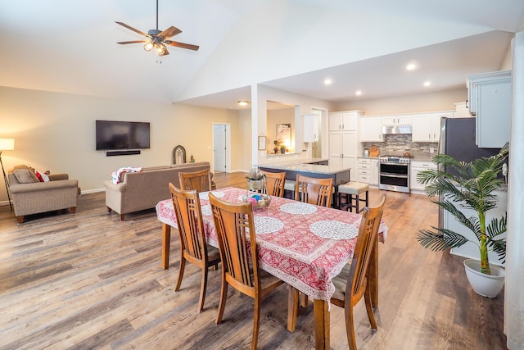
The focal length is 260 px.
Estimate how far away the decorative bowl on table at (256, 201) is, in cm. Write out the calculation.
Edges: (241, 197), (270, 202)
Actual span ~ 27.3 cm
Span in pixels = sqrt((270 - 241)**2 + (202 - 197)**2) = 29 px
Depth = focal length * actual span / span in pixels = 260 * 27.3 / 29 = 244.8 cm
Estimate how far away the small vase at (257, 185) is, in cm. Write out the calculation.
Edges: (247, 185), (265, 185)
Actual span ~ 17.1 cm
Span in pixels = 265 - 247 = 18 px
Depth = focal length * actual span / span in pixels = 260 * 17.1 / 18 = 247.0 cm
